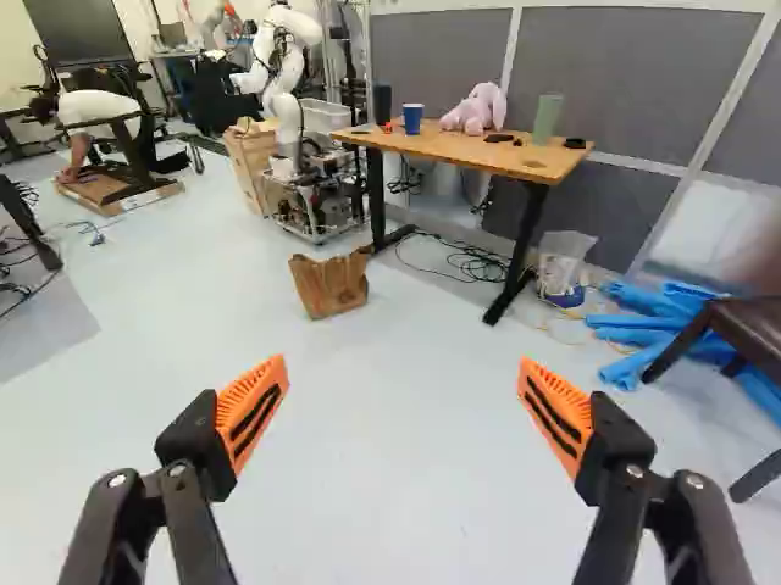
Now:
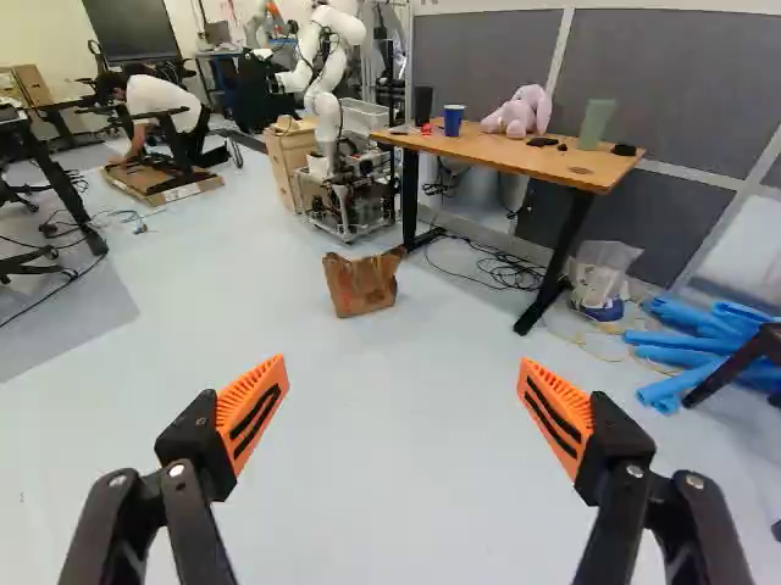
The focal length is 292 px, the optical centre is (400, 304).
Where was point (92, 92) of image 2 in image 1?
[39, 99]
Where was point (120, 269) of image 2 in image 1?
[77, 283]
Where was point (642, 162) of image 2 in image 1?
[592, 154]
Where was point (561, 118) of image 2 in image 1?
[516, 114]
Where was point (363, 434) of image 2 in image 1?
[339, 433]
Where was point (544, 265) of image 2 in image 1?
[510, 256]
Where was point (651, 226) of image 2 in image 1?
[604, 214]
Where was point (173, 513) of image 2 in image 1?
on the gripper
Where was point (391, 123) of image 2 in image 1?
[353, 123]
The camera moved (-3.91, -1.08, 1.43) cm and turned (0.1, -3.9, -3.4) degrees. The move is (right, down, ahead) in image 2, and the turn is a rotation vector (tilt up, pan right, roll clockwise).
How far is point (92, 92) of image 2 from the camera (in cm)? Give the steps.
Match in image 1: (39, 99)
Lens distortion: too large to triangulate
Estimated depth ≈ 416.4 cm
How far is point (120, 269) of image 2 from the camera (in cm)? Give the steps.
Match in image 1: (77, 283)
Lens distortion: too large to triangulate
Estimated depth ≈ 171.8 cm
